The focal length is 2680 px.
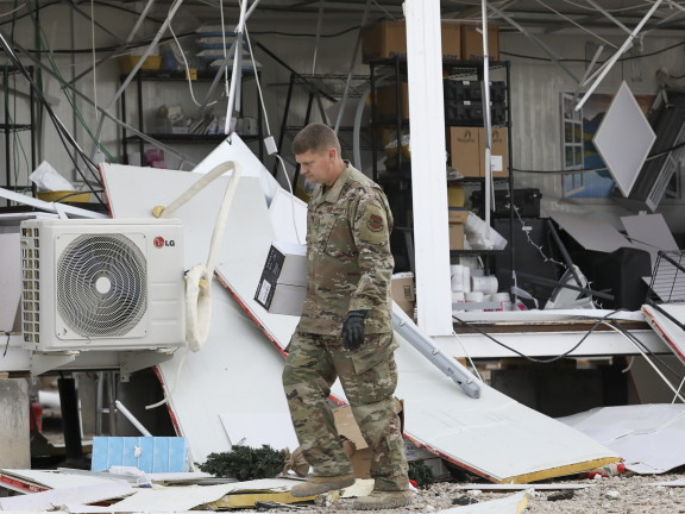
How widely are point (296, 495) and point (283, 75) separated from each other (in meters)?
14.0

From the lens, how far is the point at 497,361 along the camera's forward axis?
2216 cm

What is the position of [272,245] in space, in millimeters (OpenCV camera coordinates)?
(-304, -49, 11711)

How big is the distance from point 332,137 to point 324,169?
0.14 m

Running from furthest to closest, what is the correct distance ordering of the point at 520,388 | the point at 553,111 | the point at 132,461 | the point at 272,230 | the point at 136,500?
the point at 553,111, the point at 520,388, the point at 272,230, the point at 132,461, the point at 136,500

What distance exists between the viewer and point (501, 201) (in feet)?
78.3

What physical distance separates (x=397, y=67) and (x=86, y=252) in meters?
8.42

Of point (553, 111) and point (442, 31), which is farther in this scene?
point (553, 111)

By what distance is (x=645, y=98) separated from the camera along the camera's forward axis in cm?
2761

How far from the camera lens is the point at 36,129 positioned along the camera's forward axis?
2338cm

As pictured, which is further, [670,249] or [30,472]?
[670,249]

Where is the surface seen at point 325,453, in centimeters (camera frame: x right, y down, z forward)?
(-7, 84, 1138)

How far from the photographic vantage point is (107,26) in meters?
24.1

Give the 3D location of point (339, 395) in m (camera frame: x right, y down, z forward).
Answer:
(-0.02, 0.78, 15.16)

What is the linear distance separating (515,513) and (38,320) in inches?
170

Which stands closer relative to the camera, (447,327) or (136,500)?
(136,500)

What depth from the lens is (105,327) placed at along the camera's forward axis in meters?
14.2

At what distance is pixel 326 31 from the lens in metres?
25.6

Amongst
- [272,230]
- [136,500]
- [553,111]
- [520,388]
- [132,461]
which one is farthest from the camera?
[553,111]

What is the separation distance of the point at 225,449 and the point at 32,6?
975cm

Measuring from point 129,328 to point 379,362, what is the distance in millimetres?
3470

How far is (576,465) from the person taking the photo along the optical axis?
13703 mm

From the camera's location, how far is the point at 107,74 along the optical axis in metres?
24.1
